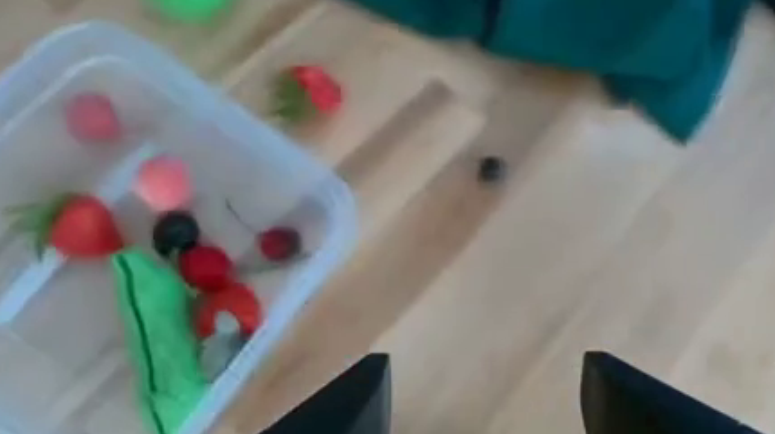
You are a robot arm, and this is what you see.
Q: Which is wider when you consider the real objects, the red cherry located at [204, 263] or the green pea pod?
A: the green pea pod
Q: What is the camera-frame offset (left/right, up/down, forward/back) of the red cherry located at [204, 263] relative to the dark berry located at [177, 227]? Round it.
A: 2 centimetres right / 2 centimetres down / 0 centimetres back
Q: Is it left or right that the green pea pod needs to move in order to be horizontally centred in the image?
A: right
Q: Horizontally speaking, does the small pink round fruit located at [164, 173] need to move left or right to be in the middle of the image?
A: right
